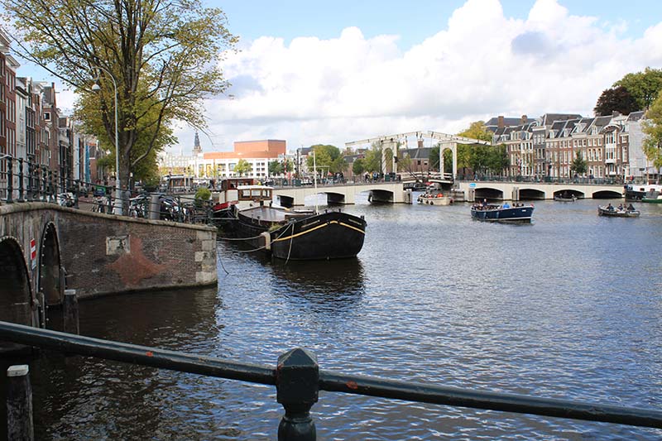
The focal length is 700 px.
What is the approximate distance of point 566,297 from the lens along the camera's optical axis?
79.9ft

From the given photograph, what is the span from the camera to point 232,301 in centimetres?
2370

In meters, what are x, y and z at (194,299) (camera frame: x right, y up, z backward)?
(-4.60, -2.67, -23.44)

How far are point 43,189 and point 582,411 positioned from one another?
59.1 feet

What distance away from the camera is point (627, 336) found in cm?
1859

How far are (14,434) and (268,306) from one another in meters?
15.1

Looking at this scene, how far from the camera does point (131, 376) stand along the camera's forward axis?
14.8m

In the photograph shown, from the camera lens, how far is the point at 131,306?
71.9 feet

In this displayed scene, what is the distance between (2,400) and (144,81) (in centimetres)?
2848

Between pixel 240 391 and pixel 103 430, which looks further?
pixel 240 391

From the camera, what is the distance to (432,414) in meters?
12.9

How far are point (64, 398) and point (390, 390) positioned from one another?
12003mm

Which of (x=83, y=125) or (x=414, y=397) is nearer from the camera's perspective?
(x=414, y=397)

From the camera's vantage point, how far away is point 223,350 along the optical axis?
1727 cm

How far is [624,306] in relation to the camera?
22.6 meters

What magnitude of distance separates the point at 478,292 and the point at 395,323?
6.50 meters

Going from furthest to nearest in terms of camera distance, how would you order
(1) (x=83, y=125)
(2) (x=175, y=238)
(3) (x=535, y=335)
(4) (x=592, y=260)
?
1. (1) (x=83, y=125)
2. (4) (x=592, y=260)
3. (2) (x=175, y=238)
4. (3) (x=535, y=335)

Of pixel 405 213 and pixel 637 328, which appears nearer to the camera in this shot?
pixel 637 328

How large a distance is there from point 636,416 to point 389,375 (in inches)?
487

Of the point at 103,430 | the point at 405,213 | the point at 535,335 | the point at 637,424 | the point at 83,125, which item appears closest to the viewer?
the point at 637,424

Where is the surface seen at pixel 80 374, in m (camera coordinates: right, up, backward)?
(-5.32, -3.27, -14.82)

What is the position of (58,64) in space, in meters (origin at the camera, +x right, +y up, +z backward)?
(-12.52, 7.18, -32.03)

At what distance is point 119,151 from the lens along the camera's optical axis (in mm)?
33281
